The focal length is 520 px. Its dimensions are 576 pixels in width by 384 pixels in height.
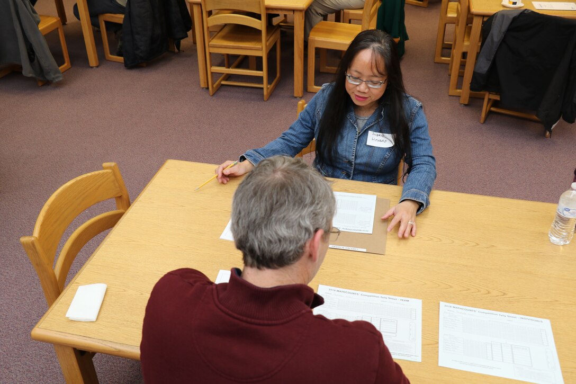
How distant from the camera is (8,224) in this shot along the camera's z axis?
2770 mm

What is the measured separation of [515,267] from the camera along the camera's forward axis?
1414mm

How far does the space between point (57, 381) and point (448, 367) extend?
60.3 inches

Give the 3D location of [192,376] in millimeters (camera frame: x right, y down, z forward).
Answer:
(-159, 309, 864)

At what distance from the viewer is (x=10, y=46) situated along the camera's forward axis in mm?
4004

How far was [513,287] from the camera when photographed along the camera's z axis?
1349mm

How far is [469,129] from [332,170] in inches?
78.5

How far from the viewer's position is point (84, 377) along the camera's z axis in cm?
139

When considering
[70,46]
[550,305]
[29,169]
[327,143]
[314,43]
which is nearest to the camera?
[550,305]

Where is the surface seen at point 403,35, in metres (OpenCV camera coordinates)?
(1.00, -1.36, 4.46)

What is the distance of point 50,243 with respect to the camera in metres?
1.48

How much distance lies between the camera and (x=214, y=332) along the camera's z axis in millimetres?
849

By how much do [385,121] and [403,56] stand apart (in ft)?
9.96

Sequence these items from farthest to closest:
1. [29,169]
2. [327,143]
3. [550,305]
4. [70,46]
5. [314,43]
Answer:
[70,46] > [314,43] > [29,169] > [327,143] > [550,305]

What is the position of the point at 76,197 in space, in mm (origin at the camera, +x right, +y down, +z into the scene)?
(-657, 16, 1603)

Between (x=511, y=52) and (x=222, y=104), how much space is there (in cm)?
206

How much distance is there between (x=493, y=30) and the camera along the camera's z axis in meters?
3.29

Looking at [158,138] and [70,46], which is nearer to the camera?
[158,138]

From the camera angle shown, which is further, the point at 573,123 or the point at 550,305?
the point at 573,123

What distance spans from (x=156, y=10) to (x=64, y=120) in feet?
4.06

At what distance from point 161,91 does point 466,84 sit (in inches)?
92.5

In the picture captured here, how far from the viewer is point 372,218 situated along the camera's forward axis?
161 cm
